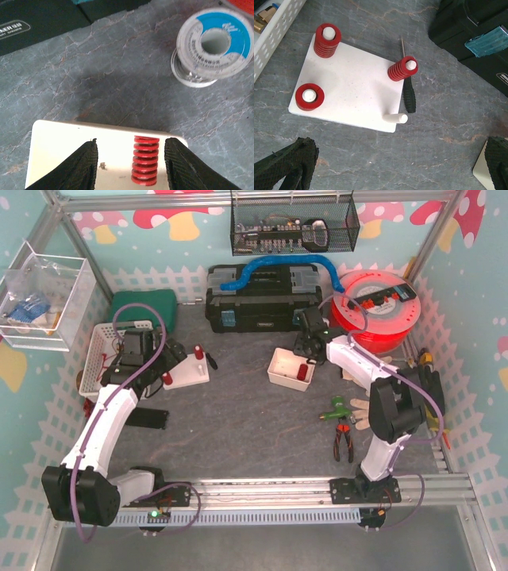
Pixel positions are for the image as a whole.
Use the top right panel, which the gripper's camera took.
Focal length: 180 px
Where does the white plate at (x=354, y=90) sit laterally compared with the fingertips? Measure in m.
Left by 0.078 metres
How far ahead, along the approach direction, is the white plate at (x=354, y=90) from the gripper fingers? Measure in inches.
7.2 inches
